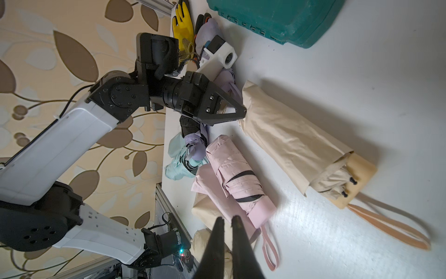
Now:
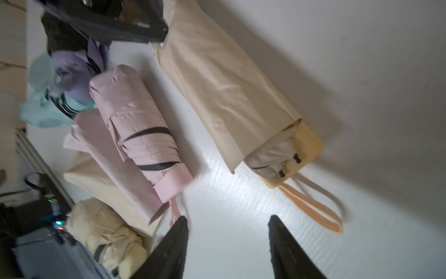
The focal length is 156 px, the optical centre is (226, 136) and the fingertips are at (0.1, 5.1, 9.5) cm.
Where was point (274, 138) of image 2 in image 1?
[329, 168]
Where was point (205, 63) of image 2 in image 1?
[274, 128]
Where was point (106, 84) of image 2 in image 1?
[214, 148]
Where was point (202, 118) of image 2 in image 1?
[277, 161]
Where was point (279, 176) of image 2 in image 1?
[343, 196]
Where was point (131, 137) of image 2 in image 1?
[231, 179]
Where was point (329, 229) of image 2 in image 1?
[416, 248]
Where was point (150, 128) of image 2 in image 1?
[242, 171]
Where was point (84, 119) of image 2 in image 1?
[202, 171]
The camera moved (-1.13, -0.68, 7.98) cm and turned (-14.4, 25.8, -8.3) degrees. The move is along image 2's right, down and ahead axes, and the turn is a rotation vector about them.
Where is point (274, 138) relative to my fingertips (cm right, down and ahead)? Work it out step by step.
Match in image 1: (329, 168)
Lens distortion: small
Without the rotation = (329, 168) rotated by (14.4, -25.8, 8.3) degrees = (244, 133)
Shift in x = 244 - 274 = -30 px
Pixels from centre = 244 - 226 = 18 px
Depth = (focal length × move right - pixels from centre × move ahead) / shift = (156 × (-1.13) - 18 × 7.98) / (-30) = (-176.28 - 143.64) / (-30) = -319.92 / (-30) = 10.7 cm
Right of the camera = (x - centre x) × depth / focal length = (274 - 226) × 10.7 / 156 = 3.3 cm
Down from the camera = (y - centre y) × depth / focal length = (138 - 136) × 10.7 / 156 = 0.1 cm
Offset = (right, down, depth) - fingertips = (3.3, 0.1, 10.7) - (0.1, 5.1, 9.5) = (3.2, -5.0, 1.2) cm
Between the fingers? no
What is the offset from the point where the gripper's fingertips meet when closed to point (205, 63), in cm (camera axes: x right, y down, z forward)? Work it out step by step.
Match in image 1: (274, 128)
Lens distortion: small, but non-square pixels can throw off triangulation
Depth by eye ≈ 12.4 cm
Right of the camera ≈ -1.7 cm
Down from the camera ≈ -5.4 cm
Offset = (right, down, depth) - fingertips = (-1.7, -5.4, 12.4) - (0.1, 5.1, 9.5) = (-1.8, -10.5, 2.9) cm
Between the fingers? no
